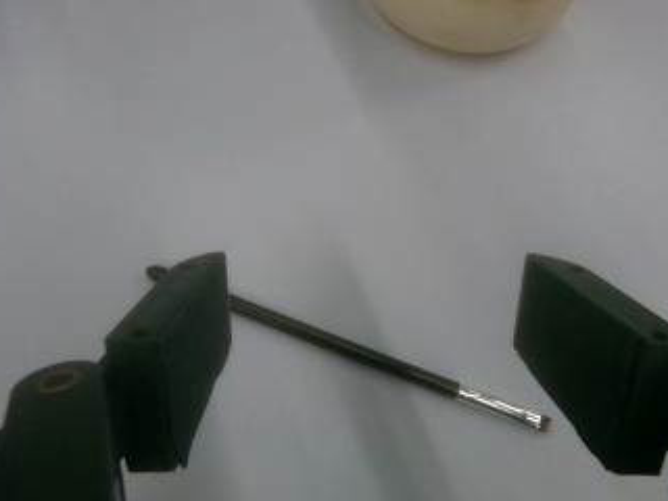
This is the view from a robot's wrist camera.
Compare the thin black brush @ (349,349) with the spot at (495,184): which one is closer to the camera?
thin black brush @ (349,349)

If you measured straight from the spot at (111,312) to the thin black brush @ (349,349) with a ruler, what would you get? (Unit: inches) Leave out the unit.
3.2

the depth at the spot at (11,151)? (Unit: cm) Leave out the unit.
16.7

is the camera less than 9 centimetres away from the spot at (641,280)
No

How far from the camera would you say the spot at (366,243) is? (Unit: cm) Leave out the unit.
17.2

